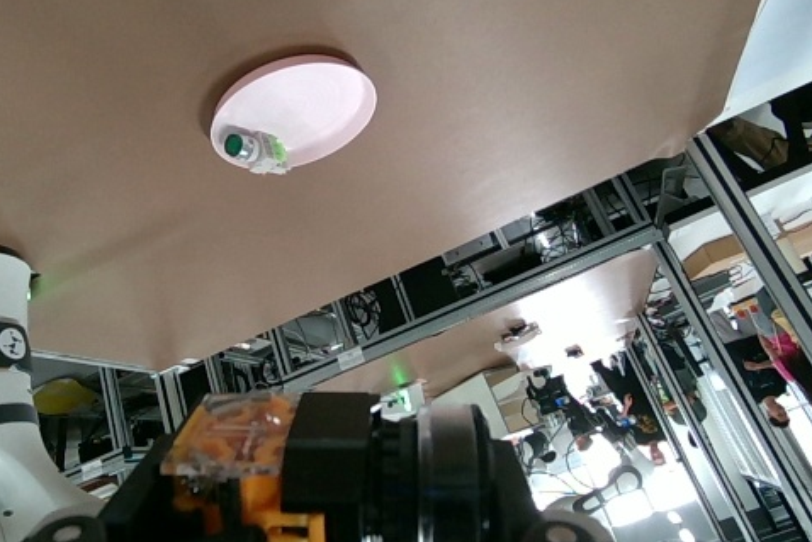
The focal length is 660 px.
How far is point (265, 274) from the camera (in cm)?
109.6
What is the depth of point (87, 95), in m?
0.591
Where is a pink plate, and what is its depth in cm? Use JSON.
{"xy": [311, 101], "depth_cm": 69.0}
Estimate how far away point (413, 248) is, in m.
1.219
